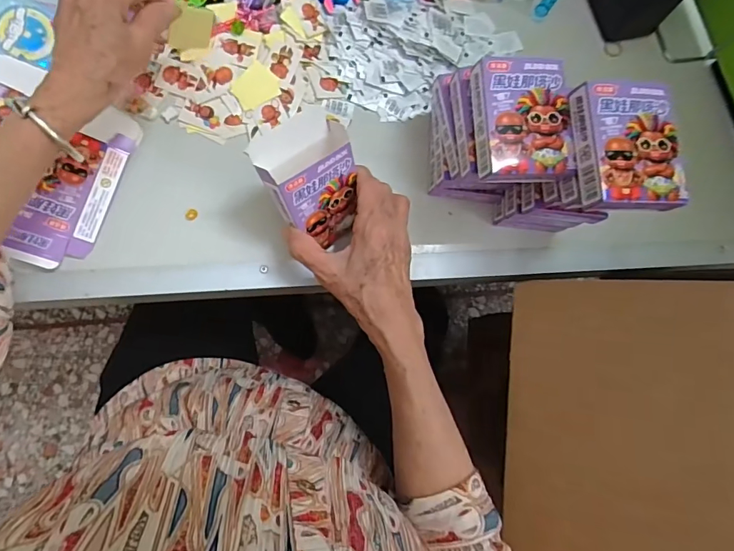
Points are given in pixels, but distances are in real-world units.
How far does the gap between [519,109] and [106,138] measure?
345 mm

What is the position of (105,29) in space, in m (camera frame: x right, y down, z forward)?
(-0.178, -0.166, 0.280)

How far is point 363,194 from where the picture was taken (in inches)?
14.27

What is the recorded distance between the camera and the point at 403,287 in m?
0.359

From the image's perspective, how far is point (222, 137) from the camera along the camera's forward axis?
0.409 meters

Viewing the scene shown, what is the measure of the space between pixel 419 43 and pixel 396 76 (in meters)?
0.039

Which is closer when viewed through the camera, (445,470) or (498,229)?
(445,470)

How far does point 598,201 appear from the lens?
33.2cm

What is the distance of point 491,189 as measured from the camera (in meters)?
0.442

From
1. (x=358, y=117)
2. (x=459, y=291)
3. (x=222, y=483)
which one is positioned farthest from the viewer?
(x=459, y=291)

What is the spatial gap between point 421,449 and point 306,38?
390mm

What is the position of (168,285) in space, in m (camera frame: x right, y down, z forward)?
(-0.180, 0.009, 0.384)

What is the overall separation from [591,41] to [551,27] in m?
0.048

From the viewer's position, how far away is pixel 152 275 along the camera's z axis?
1.257ft

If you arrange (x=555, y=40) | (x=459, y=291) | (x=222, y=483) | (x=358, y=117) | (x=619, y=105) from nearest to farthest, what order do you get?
(x=222, y=483)
(x=619, y=105)
(x=358, y=117)
(x=555, y=40)
(x=459, y=291)

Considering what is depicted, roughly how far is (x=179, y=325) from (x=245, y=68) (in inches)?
12.10

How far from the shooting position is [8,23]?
0.365 m

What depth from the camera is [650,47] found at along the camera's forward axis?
1.772 feet

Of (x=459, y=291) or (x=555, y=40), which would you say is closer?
(x=555, y=40)

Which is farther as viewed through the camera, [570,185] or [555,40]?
[555,40]

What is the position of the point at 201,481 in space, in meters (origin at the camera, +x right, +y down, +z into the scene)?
(-0.097, 0.119, 0.250)

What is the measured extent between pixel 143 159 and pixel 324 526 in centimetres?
33.3

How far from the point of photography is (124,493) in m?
0.228
